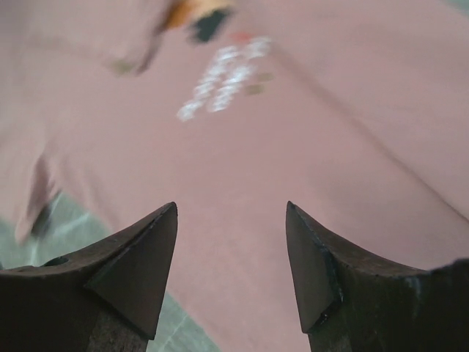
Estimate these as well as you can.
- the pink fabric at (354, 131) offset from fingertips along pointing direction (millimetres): 106
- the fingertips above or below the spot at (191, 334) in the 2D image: above
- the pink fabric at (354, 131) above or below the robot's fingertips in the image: above
